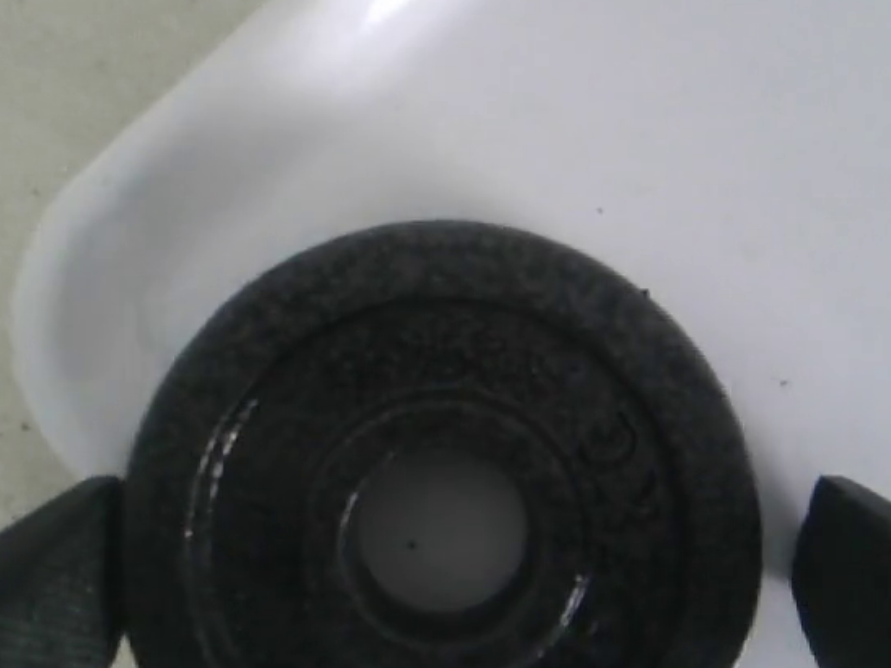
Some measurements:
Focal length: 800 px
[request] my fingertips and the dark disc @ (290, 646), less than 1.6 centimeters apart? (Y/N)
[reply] N
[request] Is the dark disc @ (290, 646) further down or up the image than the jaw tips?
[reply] down
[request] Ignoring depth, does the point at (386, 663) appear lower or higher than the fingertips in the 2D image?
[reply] lower
